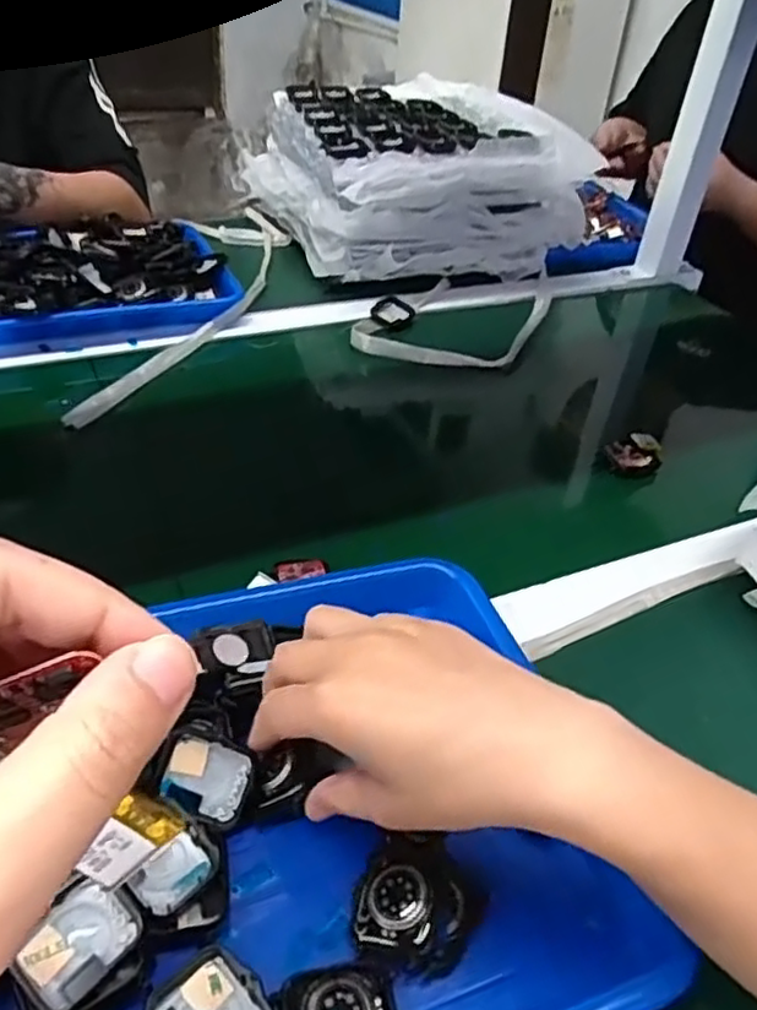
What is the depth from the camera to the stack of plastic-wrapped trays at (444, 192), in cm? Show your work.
Edge pixels: (242, 169), (603, 159)
Real span across the line of sight ≈ 43.2 cm
Span in the image = √((603 - 242)² + (169 - 159)²) = 361 px
Focal length ≈ 760 px
Depth = focal length × real span / span in the image = 760 × 43.2 / 361 = 90.9 cm
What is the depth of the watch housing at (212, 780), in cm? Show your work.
Edge pixels: (168, 757), (247, 797)
Real span across the line of sight ≈ 3.9 cm
Span in the image = √((247 - 168)² + (797 - 757)²) = 89 px
Depth = focal length × real span / span in the image = 760 × 3.9 / 89 = 33.3 cm
